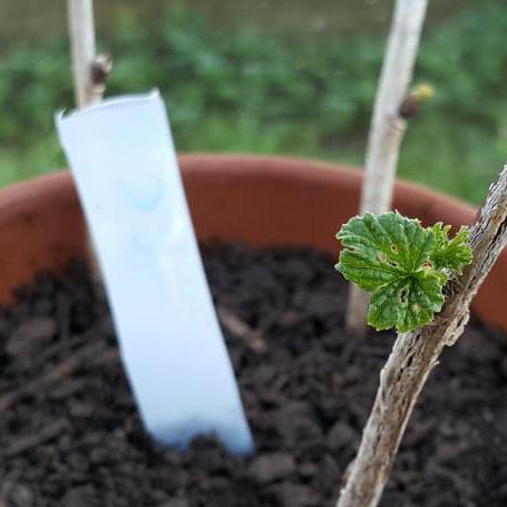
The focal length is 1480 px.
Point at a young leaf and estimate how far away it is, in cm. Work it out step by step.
Location: (400, 266)
Edge pixels: (338, 233), (444, 296)
Size in pixels = sqrt((444 - 338)**2 + (296 - 233)**2) = 123 px
True size ~ 2.1 cm
Distance from the camera = focal length * true size / size in pixels = 1480 * 2.1 / 123 = 25.3 cm
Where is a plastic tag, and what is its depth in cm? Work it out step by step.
Location: (153, 272)
Edge pixels: (103, 101), (233, 452)
Size in pixels = sqrt((233 - 103)**2 + (452 - 101)**2) = 374 px
True size ~ 9.1 cm
Distance from the camera = focal length * true size / size in pixels = 1480 * 9.1 / 374 = 36.0 cm
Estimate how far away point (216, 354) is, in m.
0.371
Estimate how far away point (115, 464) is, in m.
0.379
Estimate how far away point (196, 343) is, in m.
0.369
